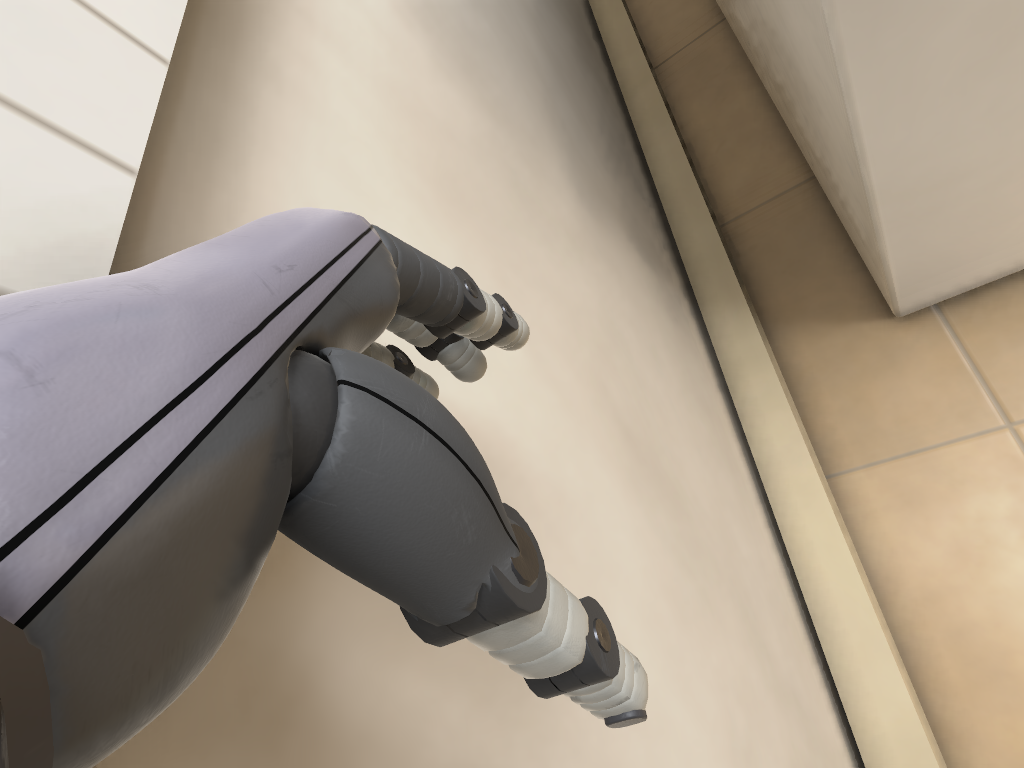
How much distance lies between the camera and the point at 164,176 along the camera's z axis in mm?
193

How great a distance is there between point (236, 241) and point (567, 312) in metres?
0.380

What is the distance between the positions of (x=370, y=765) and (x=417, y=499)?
13.7 cm

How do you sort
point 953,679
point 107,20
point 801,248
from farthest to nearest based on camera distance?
point 801,248
point 953,679
point 107,20

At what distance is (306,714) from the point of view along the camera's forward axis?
6.31 inches

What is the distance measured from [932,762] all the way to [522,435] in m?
0.638

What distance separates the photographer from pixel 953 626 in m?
0.678

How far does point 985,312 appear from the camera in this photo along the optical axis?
0.761 meters

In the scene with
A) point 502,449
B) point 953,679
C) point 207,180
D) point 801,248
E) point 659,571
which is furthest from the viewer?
point 801,248

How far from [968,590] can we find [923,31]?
2.051 ft

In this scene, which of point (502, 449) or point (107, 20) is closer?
point (107, 20)

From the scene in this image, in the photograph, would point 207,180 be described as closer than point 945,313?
Yes

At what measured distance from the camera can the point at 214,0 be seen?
0.822ft

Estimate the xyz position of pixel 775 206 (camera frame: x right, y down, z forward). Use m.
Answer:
(0.470, -0.317, 0.999)

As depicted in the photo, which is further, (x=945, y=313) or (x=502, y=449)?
(x=945, y=313)

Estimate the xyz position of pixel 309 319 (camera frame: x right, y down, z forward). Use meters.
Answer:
(-0.030, -0.009, 0.082)

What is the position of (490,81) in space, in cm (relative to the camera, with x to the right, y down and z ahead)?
(-2.0, -28.6, 52.9)

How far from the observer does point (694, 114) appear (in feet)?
3.871

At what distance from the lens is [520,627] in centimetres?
10.2

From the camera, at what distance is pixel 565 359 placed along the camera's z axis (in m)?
0.414

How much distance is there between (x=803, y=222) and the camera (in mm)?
958

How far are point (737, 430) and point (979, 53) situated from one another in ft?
1.682

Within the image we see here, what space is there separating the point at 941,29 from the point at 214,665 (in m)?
0.613
